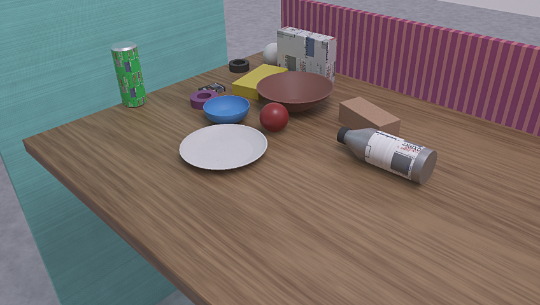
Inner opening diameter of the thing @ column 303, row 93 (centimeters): 15.6
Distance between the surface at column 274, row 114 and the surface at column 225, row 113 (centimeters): 14.2
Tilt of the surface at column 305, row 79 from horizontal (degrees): 45
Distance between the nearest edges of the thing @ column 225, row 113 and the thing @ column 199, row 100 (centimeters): 1.6
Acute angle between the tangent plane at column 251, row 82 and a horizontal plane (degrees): 0
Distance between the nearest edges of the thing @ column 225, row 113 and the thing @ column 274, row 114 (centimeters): 3.5
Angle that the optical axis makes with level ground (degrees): 32
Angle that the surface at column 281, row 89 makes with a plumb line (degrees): 50
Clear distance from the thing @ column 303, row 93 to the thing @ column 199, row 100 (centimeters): 9.0
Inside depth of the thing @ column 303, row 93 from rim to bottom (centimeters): 4.4
